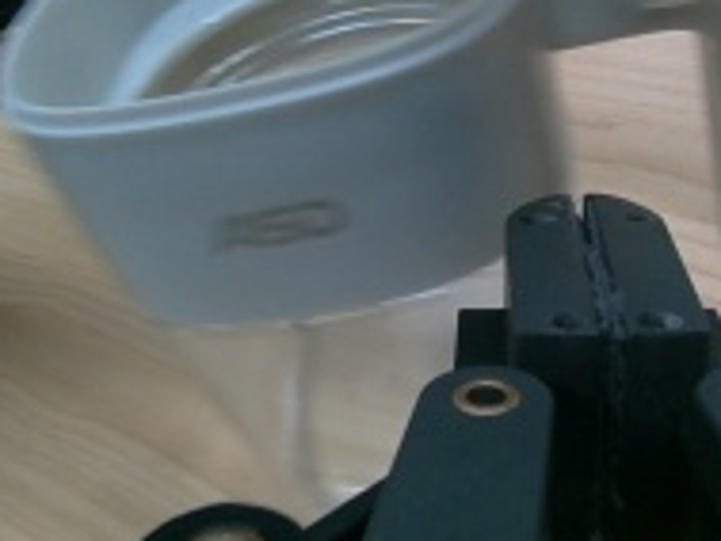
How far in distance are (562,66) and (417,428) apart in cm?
21.5

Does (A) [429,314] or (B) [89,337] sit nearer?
(A) [429,314]

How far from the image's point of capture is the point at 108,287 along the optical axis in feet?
0.827

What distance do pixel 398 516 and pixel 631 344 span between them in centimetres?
2.9

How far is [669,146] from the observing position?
0.220 meters

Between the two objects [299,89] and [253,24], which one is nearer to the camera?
[299,89]

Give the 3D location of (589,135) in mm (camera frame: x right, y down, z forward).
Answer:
(67, -39, 233)

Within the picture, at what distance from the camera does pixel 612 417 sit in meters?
0.078

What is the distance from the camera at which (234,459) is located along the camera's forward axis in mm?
195

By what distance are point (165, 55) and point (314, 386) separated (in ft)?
0.269

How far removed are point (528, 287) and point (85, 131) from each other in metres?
0.069

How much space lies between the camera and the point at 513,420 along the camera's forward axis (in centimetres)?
6.9

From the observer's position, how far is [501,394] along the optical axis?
0.242 ft

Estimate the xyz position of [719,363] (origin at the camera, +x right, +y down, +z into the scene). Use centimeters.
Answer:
(3.6, 1.0, 8.0)

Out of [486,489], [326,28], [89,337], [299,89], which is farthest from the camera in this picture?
[89,337]

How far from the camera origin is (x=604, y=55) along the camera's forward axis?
0.846 feet

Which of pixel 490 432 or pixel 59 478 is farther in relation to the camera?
pixel 59 478

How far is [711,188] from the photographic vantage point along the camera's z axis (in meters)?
0.203

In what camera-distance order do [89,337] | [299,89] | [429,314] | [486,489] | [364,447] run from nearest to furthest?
1. [486,489]
2. [299,89]
3. [364,447]
4. [429,314]
5. [89,337]

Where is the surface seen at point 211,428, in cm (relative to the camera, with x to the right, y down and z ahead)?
(-3.3, 3.6, 20.3)

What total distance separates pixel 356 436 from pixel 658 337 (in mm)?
122

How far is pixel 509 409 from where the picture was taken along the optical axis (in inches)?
2.77

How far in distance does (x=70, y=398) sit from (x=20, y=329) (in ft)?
0.119
